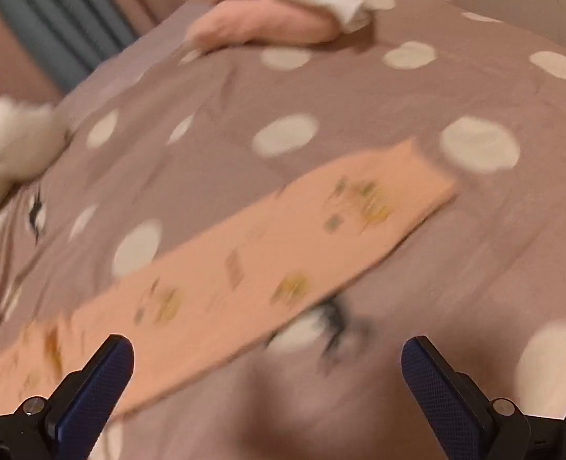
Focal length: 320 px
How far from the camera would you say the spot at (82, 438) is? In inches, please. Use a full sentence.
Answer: The estimated depth of the spot at (82, 438) from the camera is 2.4 in.
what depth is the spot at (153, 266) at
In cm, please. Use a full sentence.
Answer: Measured from the camera, the spot at (153, 266) is 28.3 cm away.
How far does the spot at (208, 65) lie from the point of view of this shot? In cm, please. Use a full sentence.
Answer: Seen from the camera, the spot at (208, 65) lies at a depth of 43.1 cm.
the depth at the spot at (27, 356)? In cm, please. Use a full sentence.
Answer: The spot at (27, 356) lies at roughly 27.6 cm from the camera.
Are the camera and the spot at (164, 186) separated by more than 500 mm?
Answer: no
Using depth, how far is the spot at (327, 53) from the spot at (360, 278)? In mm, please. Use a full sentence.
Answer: The estimated distance from the spot at (360, 278) to the spot at (327, 53) is 355 mm.
